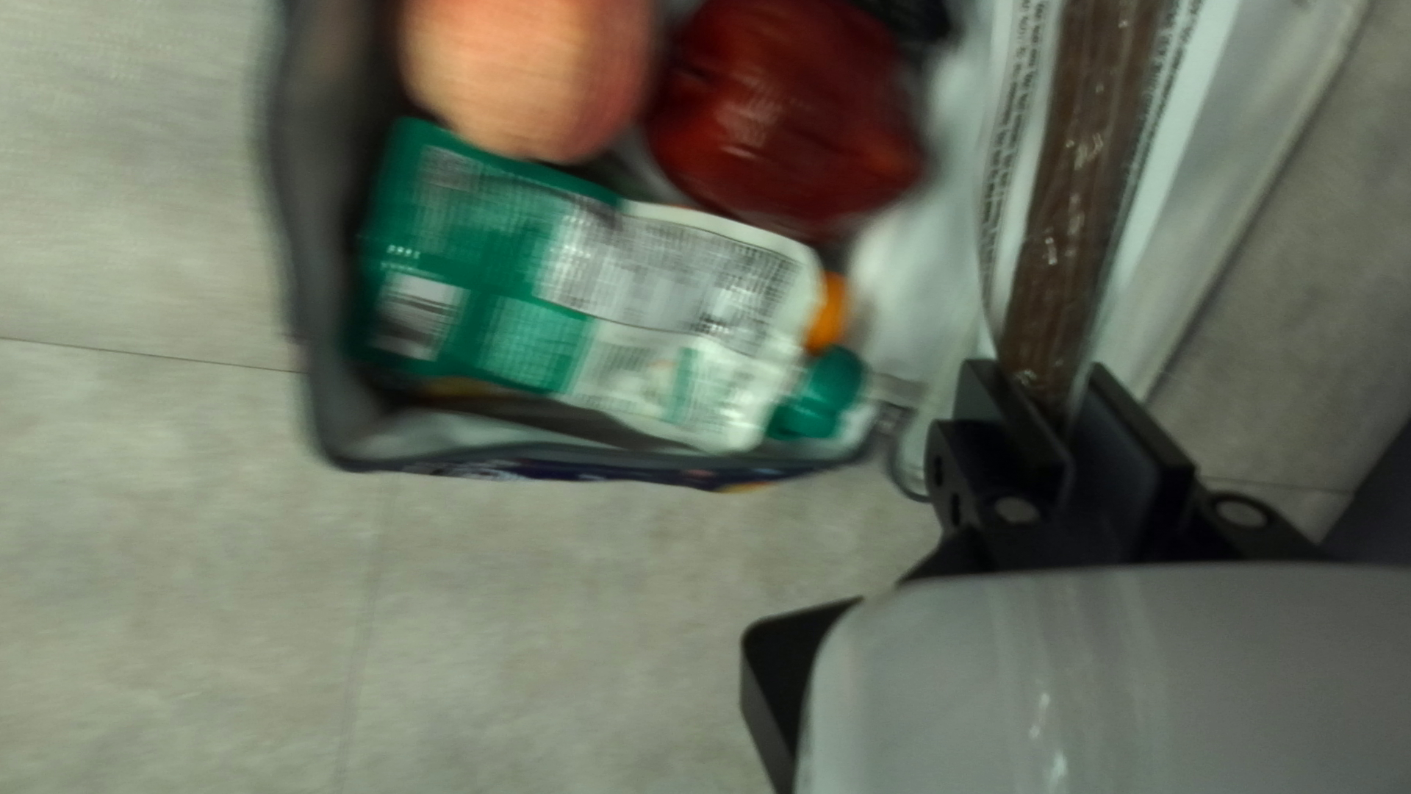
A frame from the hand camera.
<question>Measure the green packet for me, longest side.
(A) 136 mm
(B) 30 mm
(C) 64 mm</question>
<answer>(A) 136 mm</answer>
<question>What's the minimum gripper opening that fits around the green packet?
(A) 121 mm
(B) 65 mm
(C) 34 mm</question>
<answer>(B) 65 mm</answer>
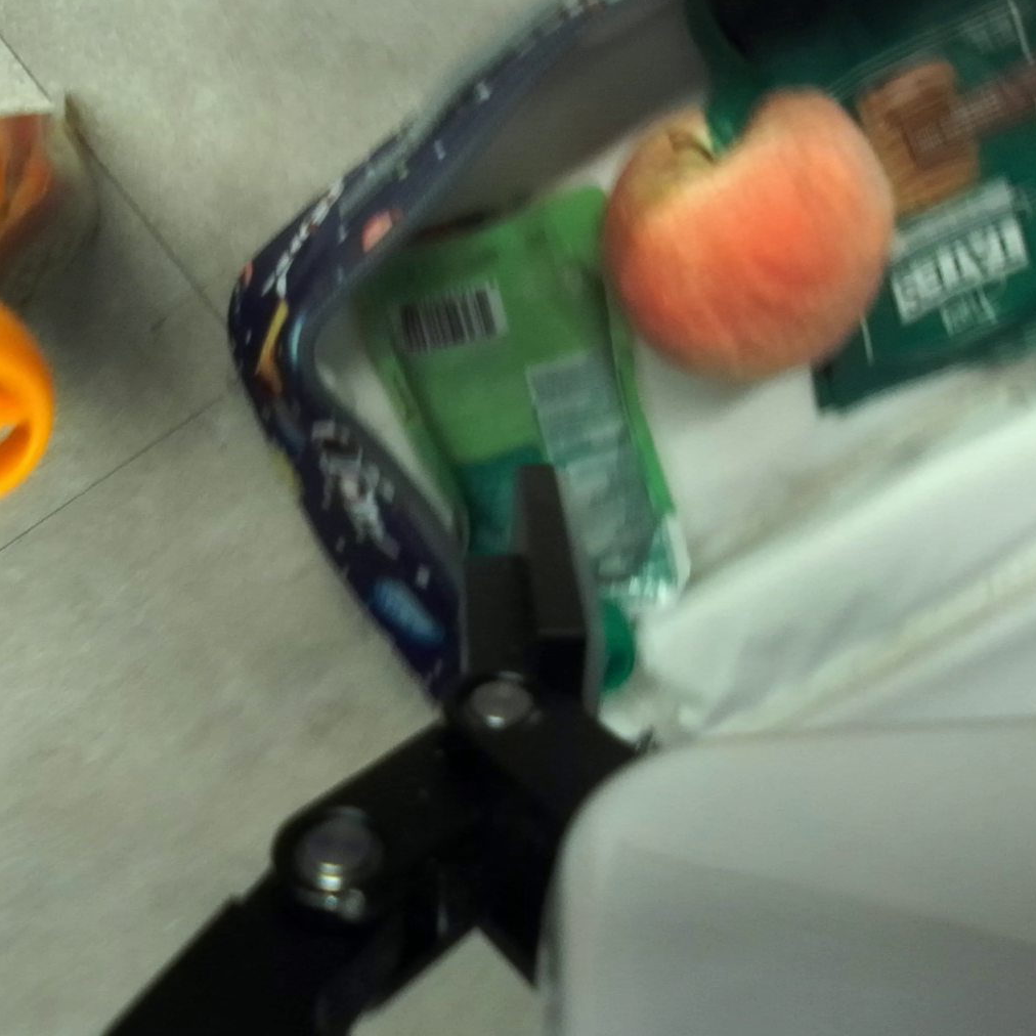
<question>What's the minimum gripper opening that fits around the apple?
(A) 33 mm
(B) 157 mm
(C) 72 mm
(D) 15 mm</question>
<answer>(C) 72 mm</answer>
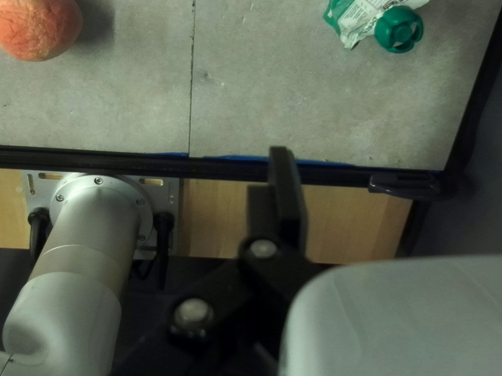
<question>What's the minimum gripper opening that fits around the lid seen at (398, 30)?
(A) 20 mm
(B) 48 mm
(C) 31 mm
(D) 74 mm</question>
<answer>(C) 31 mm</answer>
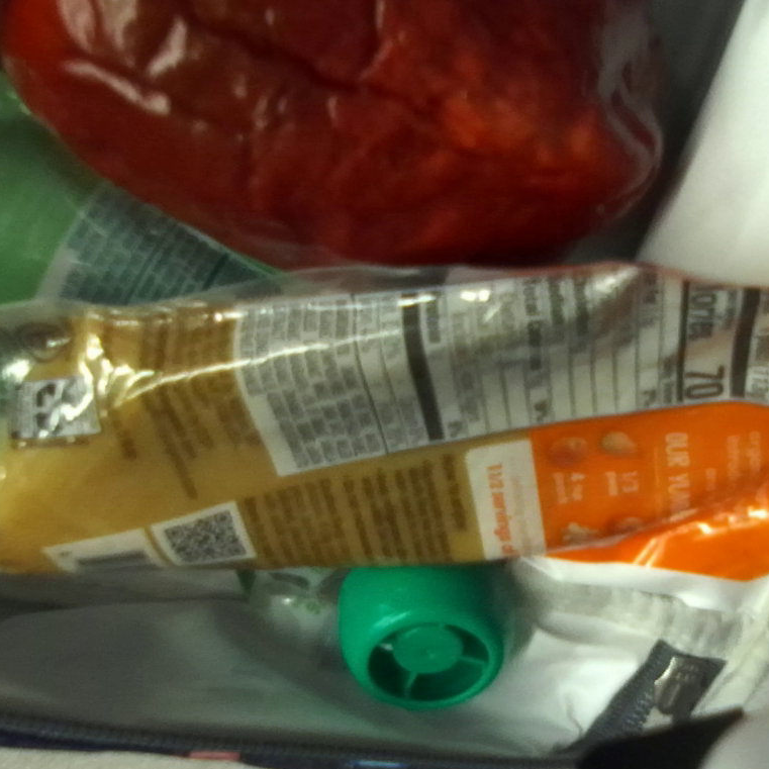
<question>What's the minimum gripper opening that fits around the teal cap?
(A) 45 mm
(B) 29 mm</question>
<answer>(B) 29 mm</answer>
